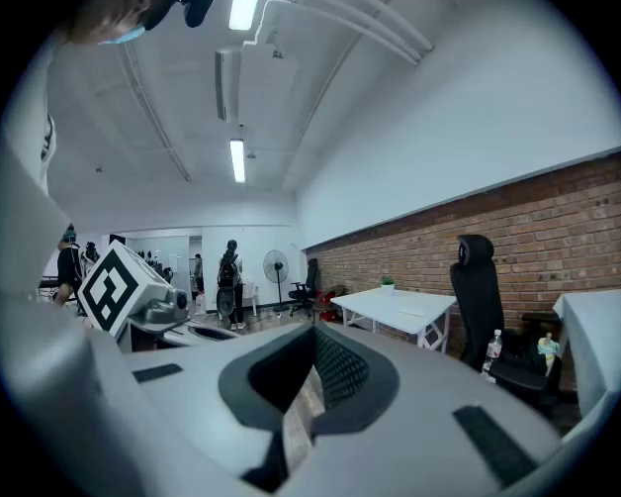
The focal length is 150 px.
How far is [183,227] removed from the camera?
313.6cm

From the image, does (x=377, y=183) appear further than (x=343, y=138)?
No

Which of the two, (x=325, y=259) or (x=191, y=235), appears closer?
(x=325, y=259)

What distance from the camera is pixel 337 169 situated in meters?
2.140

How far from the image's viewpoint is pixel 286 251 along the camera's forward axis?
156.18 inches

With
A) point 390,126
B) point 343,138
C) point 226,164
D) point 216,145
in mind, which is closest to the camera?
point 390,126

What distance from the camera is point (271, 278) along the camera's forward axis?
353.1 cm

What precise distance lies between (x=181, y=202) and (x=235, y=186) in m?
1.540

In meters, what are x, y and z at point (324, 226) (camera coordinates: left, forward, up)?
(-0.256, 2.642, 0.399)

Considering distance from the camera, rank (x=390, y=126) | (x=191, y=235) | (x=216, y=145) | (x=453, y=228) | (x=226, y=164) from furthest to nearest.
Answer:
(x=191, y=235), (x=226, y=164), (x=216, y=145), (x=390, y=126), (x=453, y=228)

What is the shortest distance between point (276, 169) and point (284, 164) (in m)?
0.269

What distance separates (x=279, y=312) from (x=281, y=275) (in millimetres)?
879

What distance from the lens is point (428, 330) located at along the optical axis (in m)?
0.715

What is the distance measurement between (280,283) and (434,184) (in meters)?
3.601

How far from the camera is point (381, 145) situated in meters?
1.309

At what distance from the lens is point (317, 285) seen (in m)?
3.382

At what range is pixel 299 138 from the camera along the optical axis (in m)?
2.324

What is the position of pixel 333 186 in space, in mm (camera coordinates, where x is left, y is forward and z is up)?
(-369, 2273, 991)

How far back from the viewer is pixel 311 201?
10.258 ft

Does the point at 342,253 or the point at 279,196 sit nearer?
the point at 342,253

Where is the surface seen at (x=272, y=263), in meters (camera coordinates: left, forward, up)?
(0.932, 3.591, -0.376)

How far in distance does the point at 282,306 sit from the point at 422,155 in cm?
383.8

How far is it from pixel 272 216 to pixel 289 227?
54.8 cm
